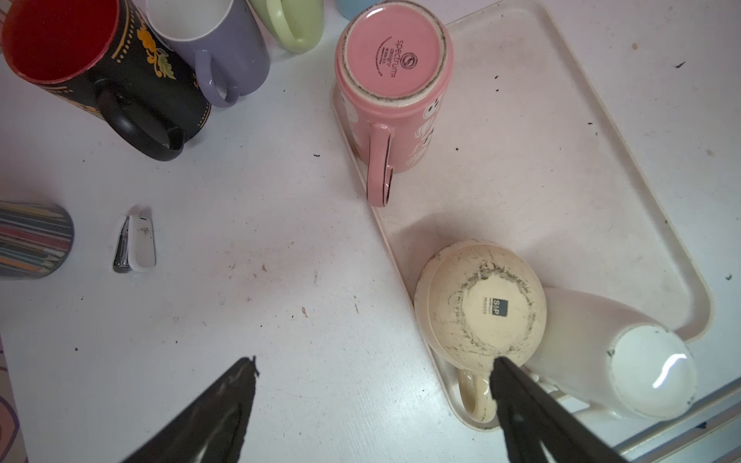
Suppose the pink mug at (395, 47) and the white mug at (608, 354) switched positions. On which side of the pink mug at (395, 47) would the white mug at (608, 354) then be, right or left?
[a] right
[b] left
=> [b]
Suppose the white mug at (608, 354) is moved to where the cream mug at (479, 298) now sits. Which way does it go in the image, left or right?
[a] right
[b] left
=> [b]
